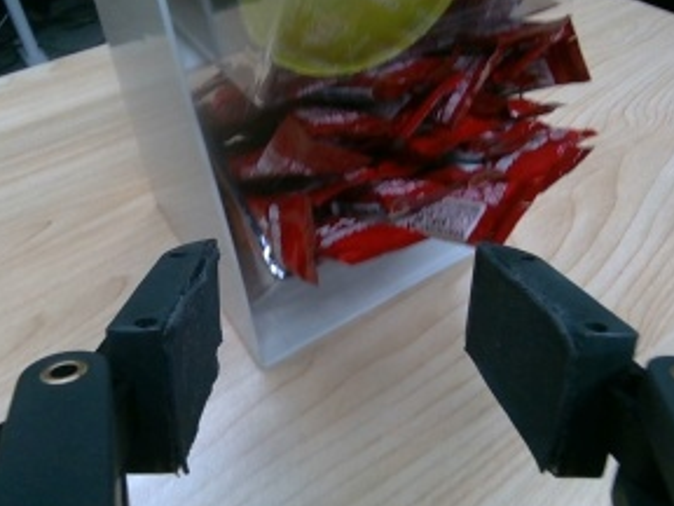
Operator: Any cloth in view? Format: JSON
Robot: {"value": false}
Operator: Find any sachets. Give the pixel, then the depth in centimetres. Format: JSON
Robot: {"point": [408, 186], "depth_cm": 16}
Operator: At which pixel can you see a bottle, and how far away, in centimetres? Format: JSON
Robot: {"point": null, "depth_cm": null}
